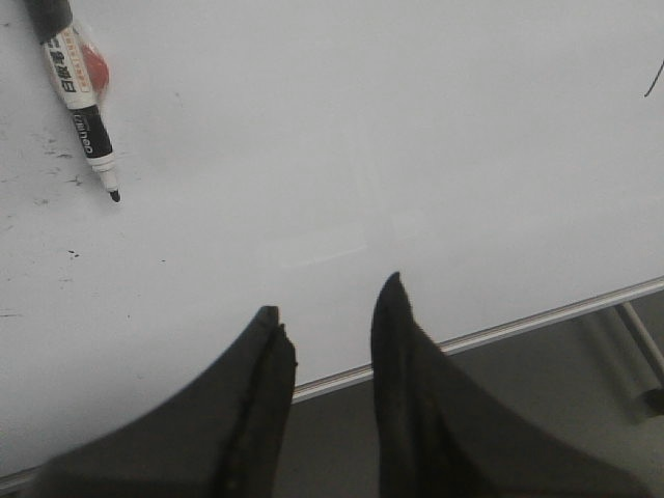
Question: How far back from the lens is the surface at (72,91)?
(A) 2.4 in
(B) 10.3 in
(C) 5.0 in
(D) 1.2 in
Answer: B

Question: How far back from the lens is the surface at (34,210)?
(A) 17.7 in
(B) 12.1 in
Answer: B

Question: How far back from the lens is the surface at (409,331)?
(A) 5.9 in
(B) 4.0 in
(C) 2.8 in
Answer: B

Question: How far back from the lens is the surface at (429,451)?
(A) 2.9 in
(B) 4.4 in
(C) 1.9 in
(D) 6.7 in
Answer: A

